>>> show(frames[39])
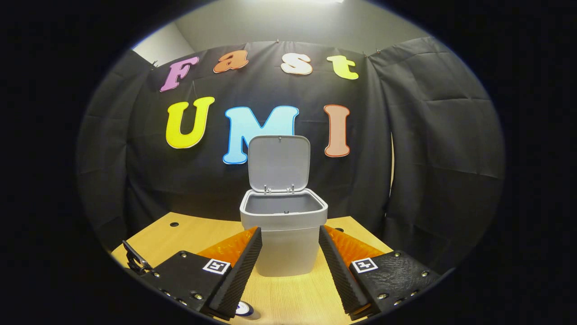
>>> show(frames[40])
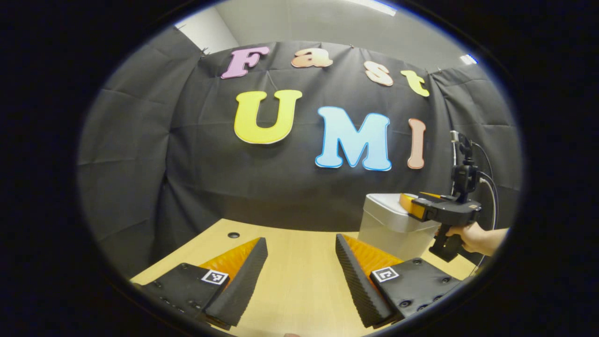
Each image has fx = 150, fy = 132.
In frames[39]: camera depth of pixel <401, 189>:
58.8 centimetres.
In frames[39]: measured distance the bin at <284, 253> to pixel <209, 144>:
60.6 centimetres.
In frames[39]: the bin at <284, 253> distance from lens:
29.4 centimetres.
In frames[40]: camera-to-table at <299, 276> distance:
38.4 centimetres.
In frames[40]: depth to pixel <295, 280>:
36.4 centimetres.
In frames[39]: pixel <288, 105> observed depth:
62.1 centimetres.
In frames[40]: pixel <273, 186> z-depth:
74.5 centimetres.
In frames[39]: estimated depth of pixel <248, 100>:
60.0 centimetres.
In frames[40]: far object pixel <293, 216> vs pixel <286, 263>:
Pixel <293, 216>.
